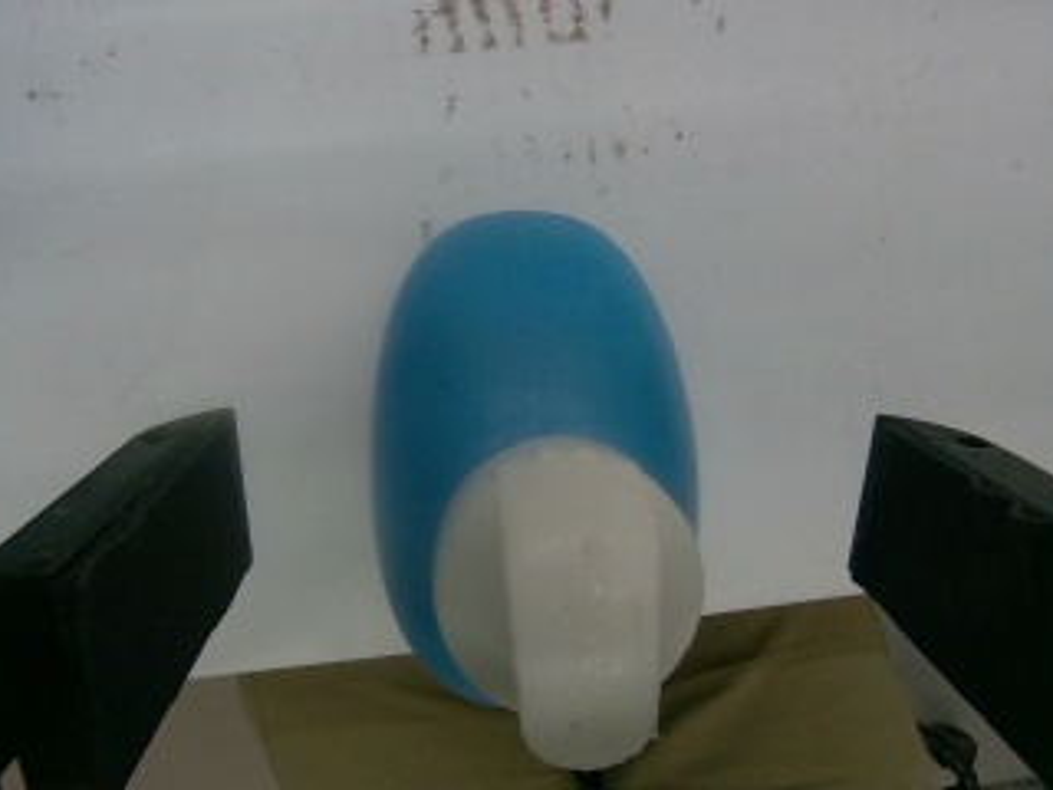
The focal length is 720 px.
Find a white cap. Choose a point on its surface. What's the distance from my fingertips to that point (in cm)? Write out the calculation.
Where the fingertips would meet: pixel (538, 443), depth ~ 11.4 cm
White cap: pixel (567, 567), depth ~ 7.9 cm
Ahead = object depth - fingertip depth = 7.9 - 11.4 = -3.5 cm
Right of the fingertips ~ 0.0 cm
Down from the fingertips ~ 1.2 cm
Total distance = sqrt(ahead**2 + right**2 + down**2) = sqrt((-3.5)**2 + 0.0**2 + 1.2**2) = 3.7 cm
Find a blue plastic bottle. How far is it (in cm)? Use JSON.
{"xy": [531, 416], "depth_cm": 9.9}
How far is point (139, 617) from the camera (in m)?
0.072
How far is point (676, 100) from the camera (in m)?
0.260
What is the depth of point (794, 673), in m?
0.379
